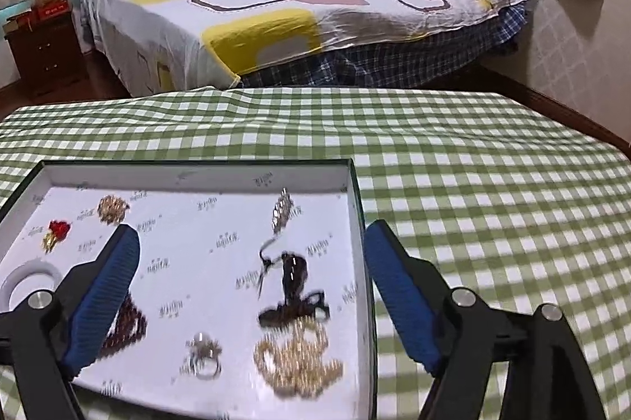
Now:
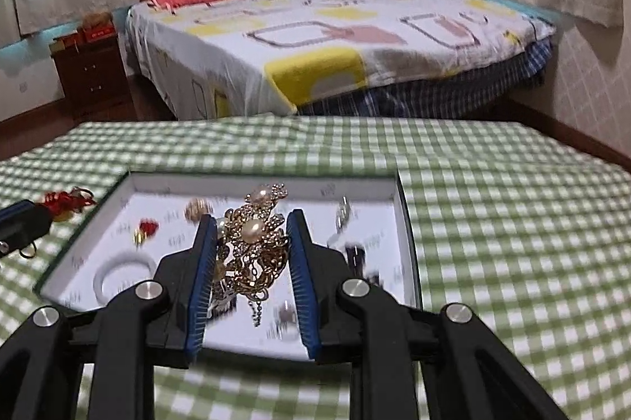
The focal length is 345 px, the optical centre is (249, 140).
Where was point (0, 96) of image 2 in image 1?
out of view
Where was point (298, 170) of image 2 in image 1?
[231, 153]
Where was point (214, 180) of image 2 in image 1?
[135, 169]
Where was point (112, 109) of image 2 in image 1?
[68, 87]
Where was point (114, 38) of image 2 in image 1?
[68, 14]
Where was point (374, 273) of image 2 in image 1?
[318, 291]
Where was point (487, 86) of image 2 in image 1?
[457, 52]
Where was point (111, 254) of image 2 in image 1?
[20, 263]
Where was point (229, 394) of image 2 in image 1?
out of view
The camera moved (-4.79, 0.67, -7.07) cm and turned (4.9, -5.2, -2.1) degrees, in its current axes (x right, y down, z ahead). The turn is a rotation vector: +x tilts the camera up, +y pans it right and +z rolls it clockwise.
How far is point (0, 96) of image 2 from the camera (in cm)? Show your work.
Same point in image 1: out of view, so can't triangulate
Depth by eye ≈ 212.9 cm
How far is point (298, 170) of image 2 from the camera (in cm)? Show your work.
Same point in image 1: (231, 153)
Lens distortion: small
Without the rotation = (231, 153) rotated by (-4.9, 5.2, 2.1) degrees = (261, 183)
Disparity in x = 261 - 298 = -37 px
Pixels from centre = 261 - 249 = 12 px
Depth = (focal length * move right - pixels from centre * move ahead) / disparity = (345 * (-4.79) - 12 * (-7.07)) / (-37) = (-1652.55 - (-84.84)) / (-37) = -1567.71 / (-37) = 42.4 cm
